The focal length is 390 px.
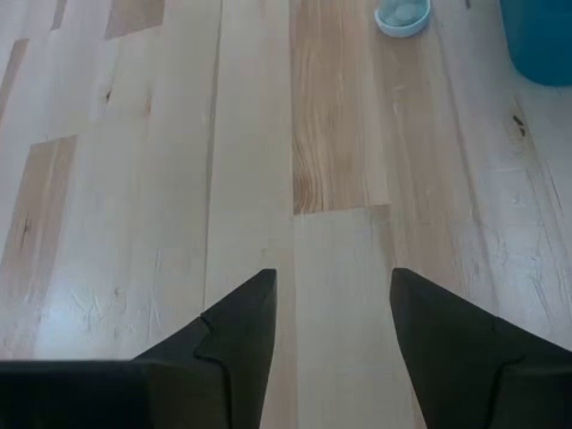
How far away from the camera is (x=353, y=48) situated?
0.204m

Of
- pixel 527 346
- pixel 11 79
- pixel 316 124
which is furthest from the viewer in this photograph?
pixel 11 79

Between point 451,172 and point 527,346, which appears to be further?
point 451,172

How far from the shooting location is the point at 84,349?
19.1 cm

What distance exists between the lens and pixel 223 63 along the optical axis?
229mm

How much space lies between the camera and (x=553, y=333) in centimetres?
13.4

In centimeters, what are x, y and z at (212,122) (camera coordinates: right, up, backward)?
(-4.0, 5.1, -21.6)

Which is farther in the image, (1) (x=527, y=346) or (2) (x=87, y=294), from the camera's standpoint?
(2) (x=87, y=294)

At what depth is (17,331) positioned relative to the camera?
0.207 m

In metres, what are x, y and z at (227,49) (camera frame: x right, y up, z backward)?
(-0.035, 0.098, -0.233)

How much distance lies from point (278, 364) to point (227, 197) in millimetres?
83

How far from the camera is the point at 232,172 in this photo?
20.0cm

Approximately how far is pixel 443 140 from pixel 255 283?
0.120 metres

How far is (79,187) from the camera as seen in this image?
229mm

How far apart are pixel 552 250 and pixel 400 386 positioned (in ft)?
0.252

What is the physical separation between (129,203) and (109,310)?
57 millimetres

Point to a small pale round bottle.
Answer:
(403,16)

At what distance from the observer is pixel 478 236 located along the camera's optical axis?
0.502 ft
